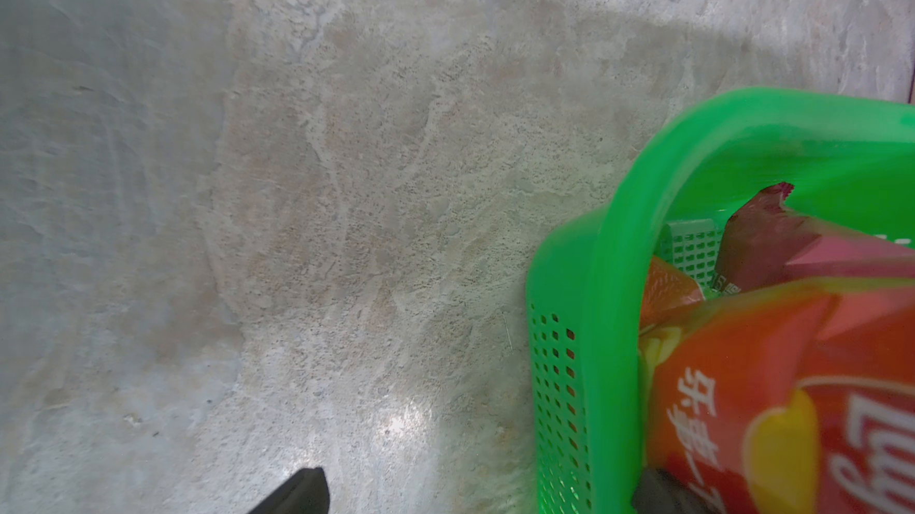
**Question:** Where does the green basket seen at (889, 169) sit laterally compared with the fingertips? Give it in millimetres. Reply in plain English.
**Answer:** Best guess: 195 mm to the right.

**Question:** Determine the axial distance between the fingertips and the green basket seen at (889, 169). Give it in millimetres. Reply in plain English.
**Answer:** It's 110 mm.

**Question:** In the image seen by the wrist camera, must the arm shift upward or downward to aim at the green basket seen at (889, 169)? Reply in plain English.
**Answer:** Shift up.

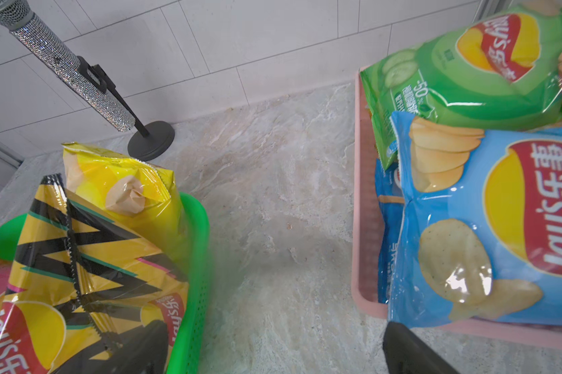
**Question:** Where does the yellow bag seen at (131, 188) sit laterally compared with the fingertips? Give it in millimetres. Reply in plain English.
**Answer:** Best guess: 129 mm to the left.

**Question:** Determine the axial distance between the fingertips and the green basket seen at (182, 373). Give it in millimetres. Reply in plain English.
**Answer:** It's 57 mm.

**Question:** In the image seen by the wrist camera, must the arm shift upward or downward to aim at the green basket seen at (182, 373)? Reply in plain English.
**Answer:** Shift down.

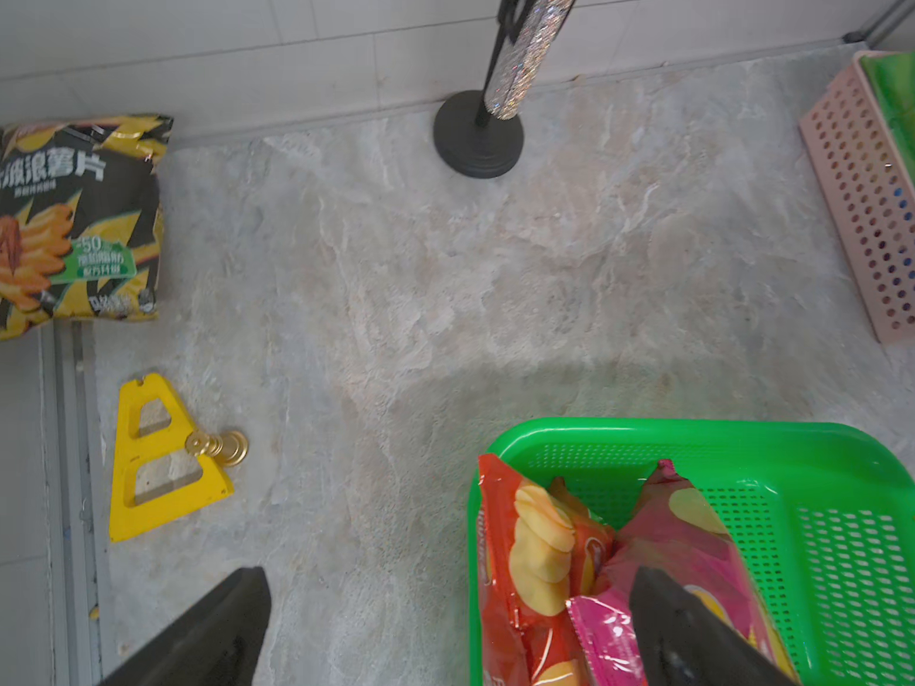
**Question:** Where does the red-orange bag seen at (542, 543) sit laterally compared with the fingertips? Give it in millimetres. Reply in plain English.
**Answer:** Best guess: 49 mm to the right.

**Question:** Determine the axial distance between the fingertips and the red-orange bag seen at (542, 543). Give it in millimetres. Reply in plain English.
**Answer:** It's 82 mm.

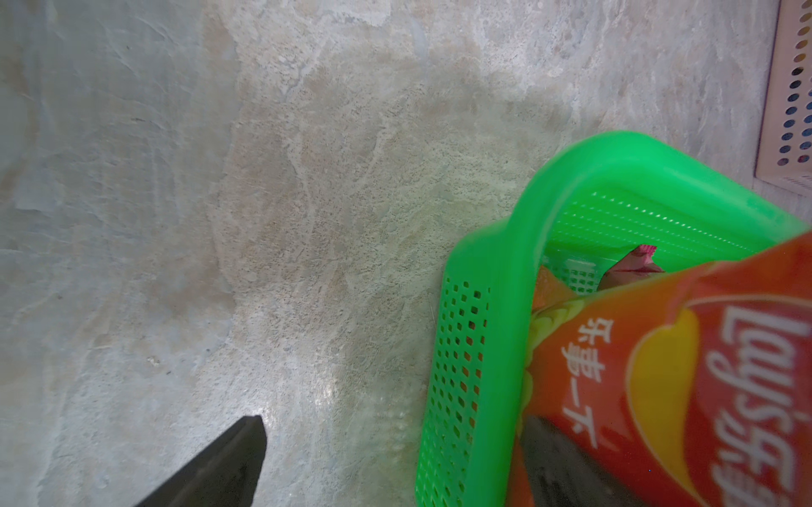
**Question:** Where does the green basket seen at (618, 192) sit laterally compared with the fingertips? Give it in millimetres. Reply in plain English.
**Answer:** Best guess: 114 mm to the right.

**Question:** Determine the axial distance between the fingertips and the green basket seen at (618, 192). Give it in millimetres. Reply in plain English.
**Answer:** It's 82 mm.

